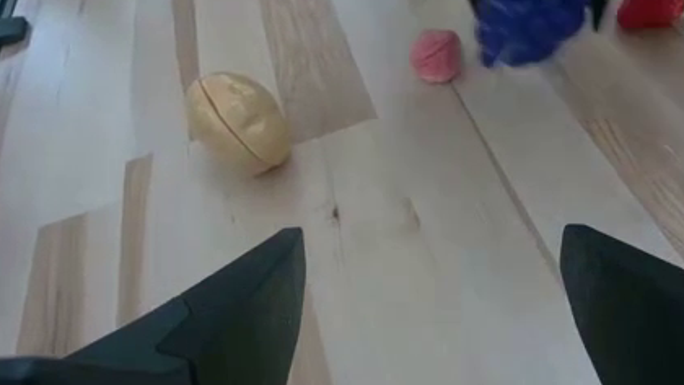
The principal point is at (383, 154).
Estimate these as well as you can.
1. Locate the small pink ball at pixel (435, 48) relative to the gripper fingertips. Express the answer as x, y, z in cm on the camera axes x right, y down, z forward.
(1.6, -7.3, 16.2)
